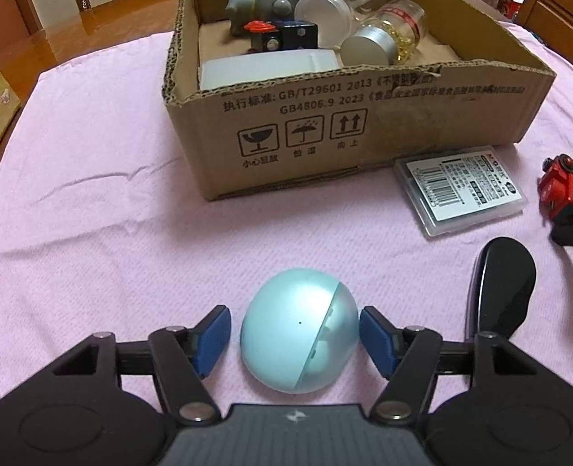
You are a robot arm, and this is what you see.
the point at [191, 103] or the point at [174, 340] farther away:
the point at [191, 103]
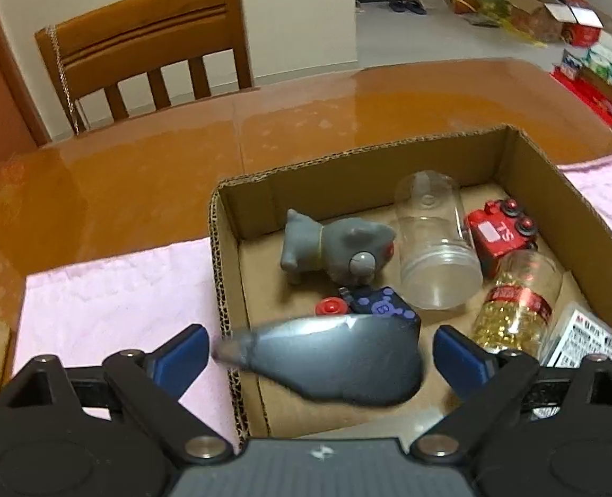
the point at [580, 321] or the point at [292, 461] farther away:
the point at [580, 321]
